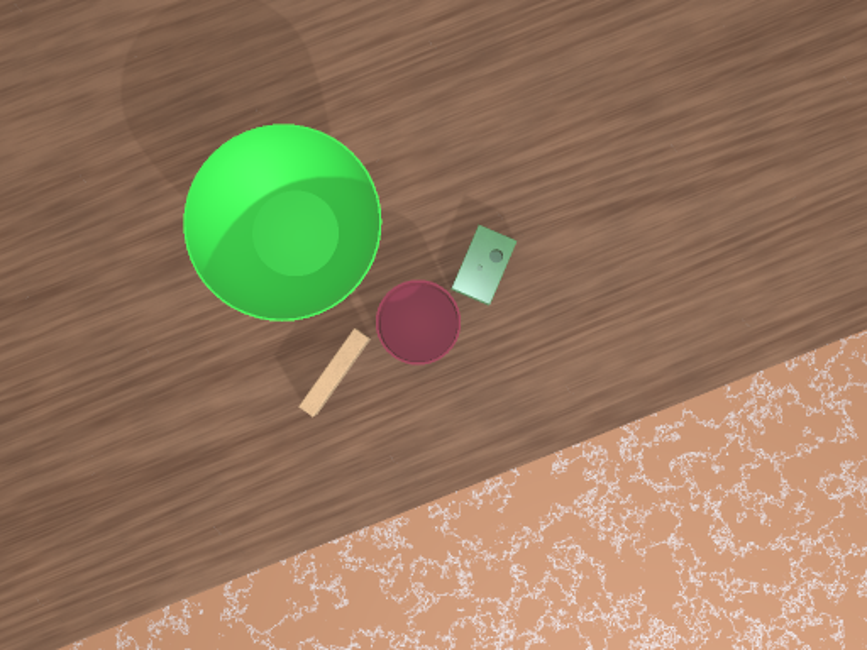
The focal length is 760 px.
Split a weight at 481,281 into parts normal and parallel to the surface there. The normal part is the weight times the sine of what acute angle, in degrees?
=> 90°
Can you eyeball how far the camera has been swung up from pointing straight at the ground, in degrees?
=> 2°
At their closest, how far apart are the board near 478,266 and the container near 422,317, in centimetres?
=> 0.6 cm
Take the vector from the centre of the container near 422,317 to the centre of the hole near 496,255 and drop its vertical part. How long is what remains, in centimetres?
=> 9.8 cm
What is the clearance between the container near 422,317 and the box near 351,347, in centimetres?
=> 0.9 cm
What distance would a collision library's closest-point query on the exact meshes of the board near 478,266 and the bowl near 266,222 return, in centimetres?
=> 8.7 cm
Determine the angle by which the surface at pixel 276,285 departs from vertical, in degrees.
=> 43°
